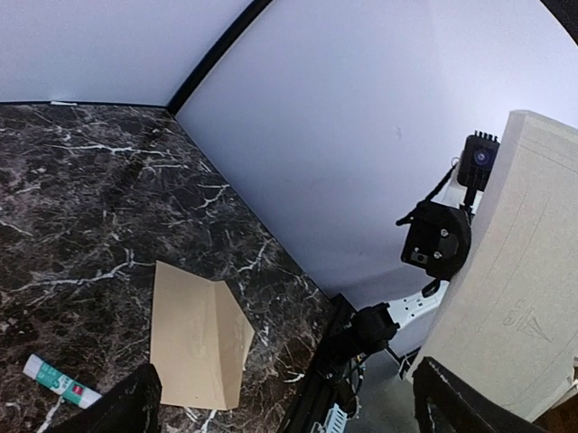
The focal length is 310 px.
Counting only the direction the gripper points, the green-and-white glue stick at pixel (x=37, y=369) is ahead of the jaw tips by 0.069 metres.
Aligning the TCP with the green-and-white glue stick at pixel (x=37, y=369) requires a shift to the left.
